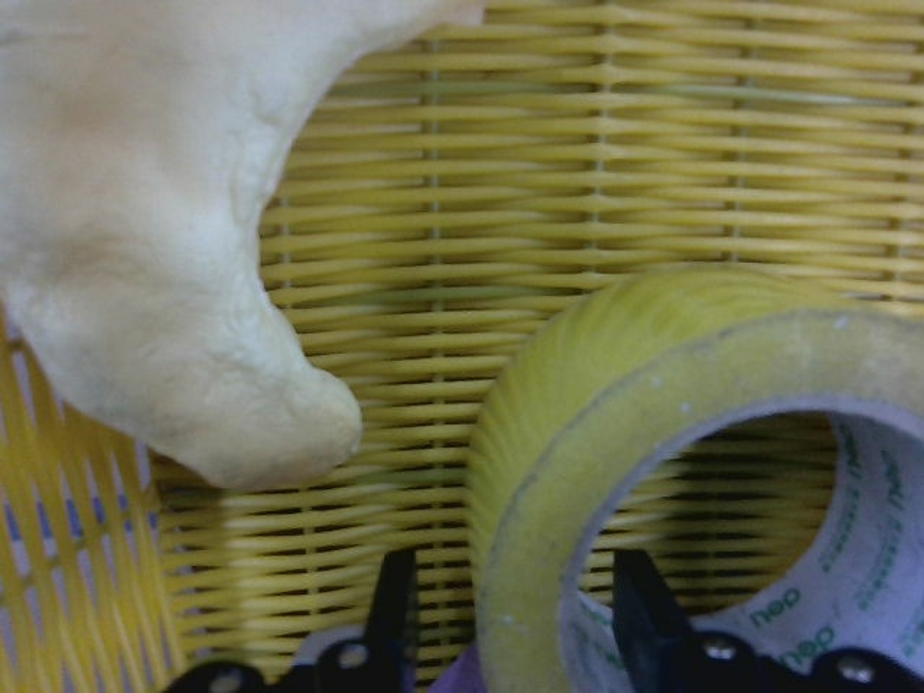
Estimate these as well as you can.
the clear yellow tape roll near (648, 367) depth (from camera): 4.2 inches
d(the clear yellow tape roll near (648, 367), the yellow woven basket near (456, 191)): 2.5 inches
